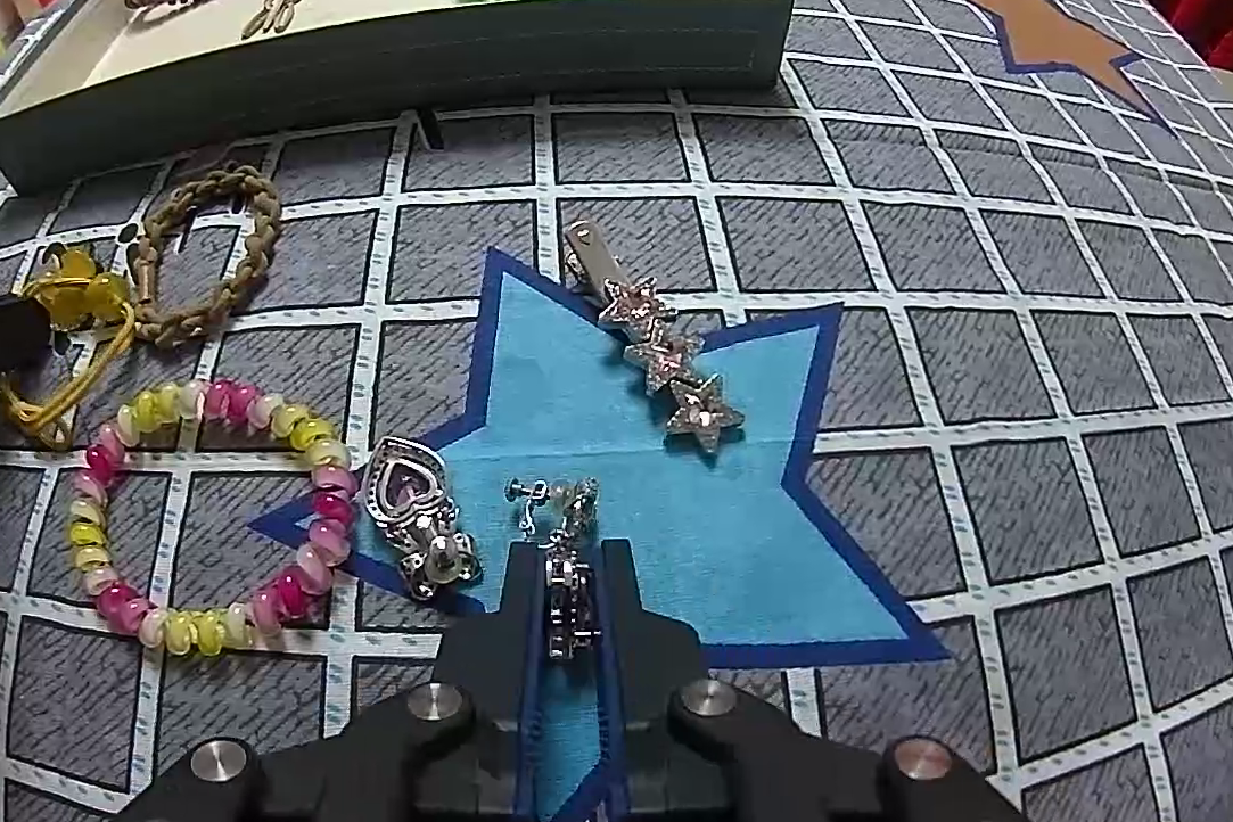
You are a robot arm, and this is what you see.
silver star-studded hair clip position in the image	(x=662, y=340)
pixel of the silver heart-shaped pendant	(x=417, y=511)
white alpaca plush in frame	no
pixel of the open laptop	not in view
blue felt star position in the image	(x=696, y=523)
